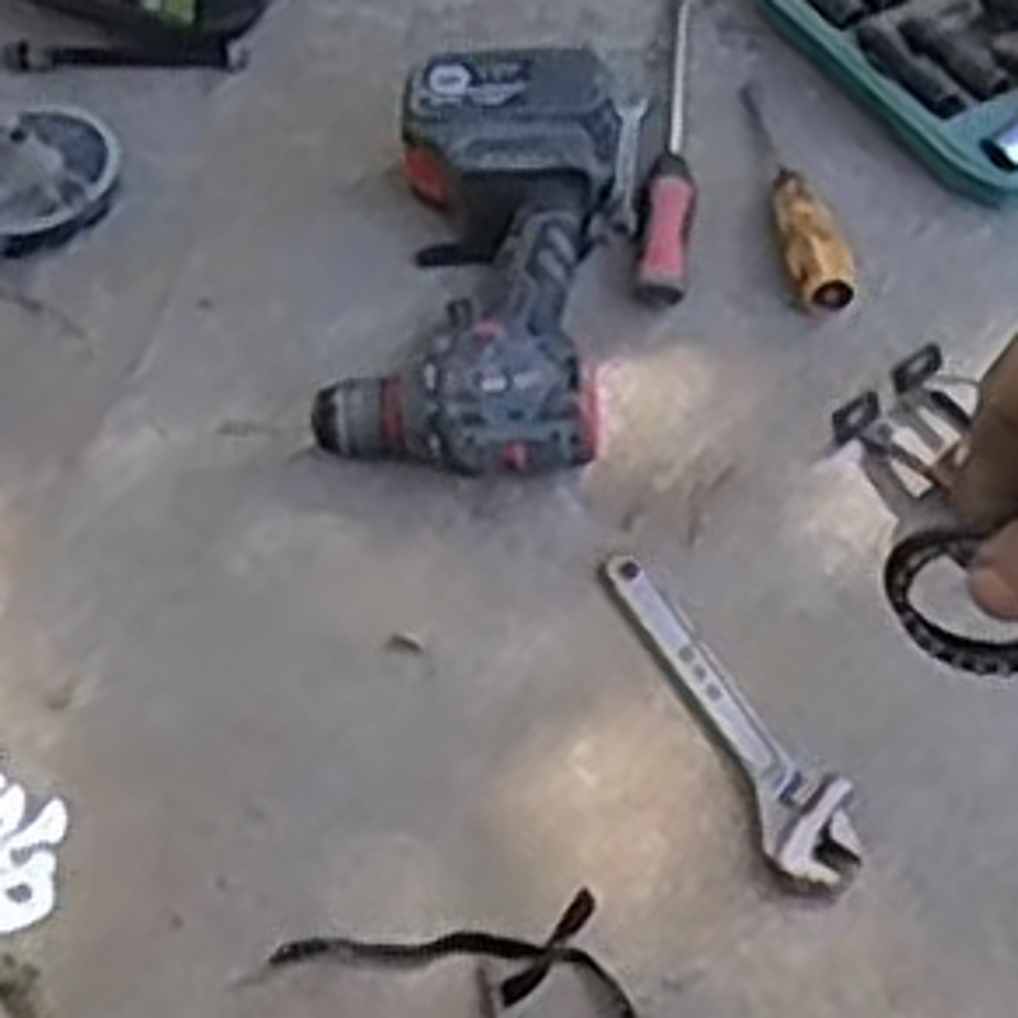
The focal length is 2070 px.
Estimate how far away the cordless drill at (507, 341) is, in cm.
109.4
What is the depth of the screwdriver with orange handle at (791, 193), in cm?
114.4
